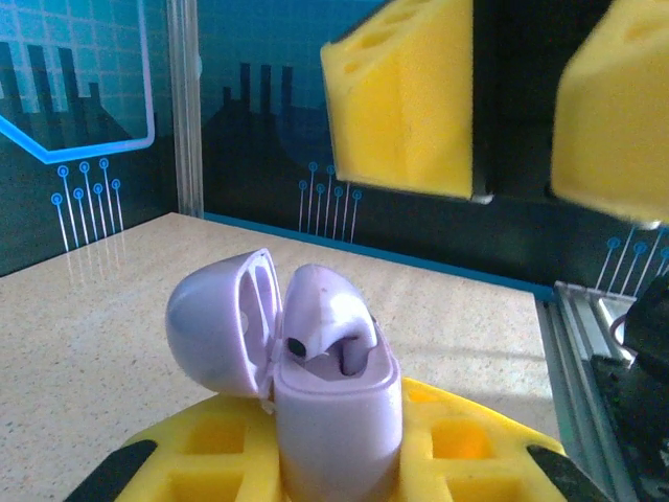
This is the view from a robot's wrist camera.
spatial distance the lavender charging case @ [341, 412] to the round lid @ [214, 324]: 2.1 centimeters.
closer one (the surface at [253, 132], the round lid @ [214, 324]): The round lid @ [214, 324].
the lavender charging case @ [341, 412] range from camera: 5.5 centimeters.
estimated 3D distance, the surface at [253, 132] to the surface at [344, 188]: 21.1 centimeters.
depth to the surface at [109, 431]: 34.0 centimeters.
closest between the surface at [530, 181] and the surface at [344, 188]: The surface at [530, 181].
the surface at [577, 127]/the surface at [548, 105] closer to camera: The surface at [577, 127].
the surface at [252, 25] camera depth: 71.8 centimeters.
